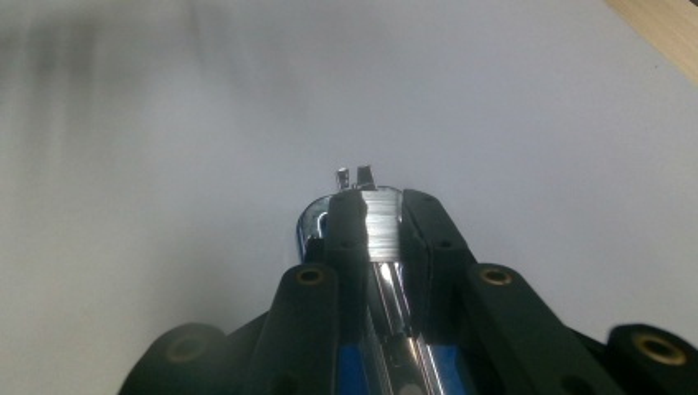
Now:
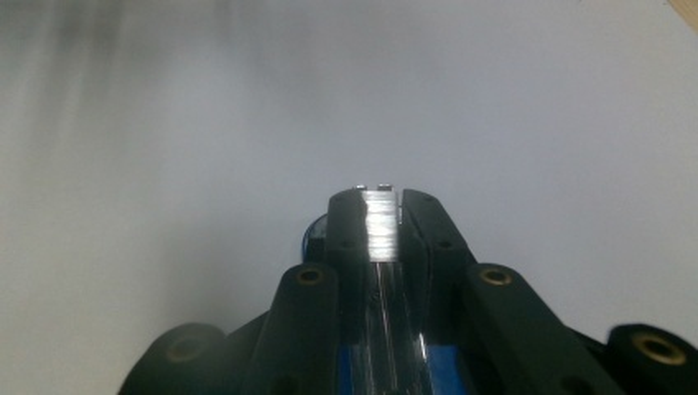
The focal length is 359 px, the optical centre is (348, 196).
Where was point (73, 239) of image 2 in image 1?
[77, 255]
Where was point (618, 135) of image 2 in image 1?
[564, 106]
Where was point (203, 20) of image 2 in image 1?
[175, 42]
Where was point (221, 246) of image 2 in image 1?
[220, 244]
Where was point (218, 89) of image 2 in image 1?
[198, 104]
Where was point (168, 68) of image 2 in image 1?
[148, 89]
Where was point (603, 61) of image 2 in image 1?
[545, 43]
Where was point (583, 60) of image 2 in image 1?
[528, 43]
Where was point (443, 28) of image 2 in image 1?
[401, 28]
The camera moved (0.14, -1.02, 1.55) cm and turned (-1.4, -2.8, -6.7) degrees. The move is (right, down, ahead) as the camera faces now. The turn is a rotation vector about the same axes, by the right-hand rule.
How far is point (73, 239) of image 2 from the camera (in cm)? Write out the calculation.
Same point in image 1: (77, 255)
Lens distortion: small
With the camera's turn undone = (77, 255) rotated by (1.4, 2.8, 6.7) degrees = (100, 214)
Disparity in x = 100 − 73 = 27 px
Pixels from centre = 100 − 348 = -248 px
Depth = (focal length × move right − pixels from centre × move ahead) ÷ disparity = (359 × 0.14 − (-248) × 1.55) ÷ 27 = (50.26 − (-384.4)) ÷ 27 = 434.66 ÷ 27 = 16.1 cm
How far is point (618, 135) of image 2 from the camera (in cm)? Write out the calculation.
Same point in image 1: (564, 106)
Lens distortion: small
With the camera's turn undone = (564, 106) rotated by (1.4, 2.8, 6.7) degrees = (600, 121)
Disparity in x = 600 − 618 = -18 px
Pixels from centre = 600 − 348 = 252 px
Depth = (focal length × move right − pixels from centre × move ahead) ÷ disparity = (359 × 0.14 − 252 × 1.55) ÷ (-18) = (50.26 − 390.6) ÷ (-18) = -340.34 ÷ (-18) = 18.9 cm
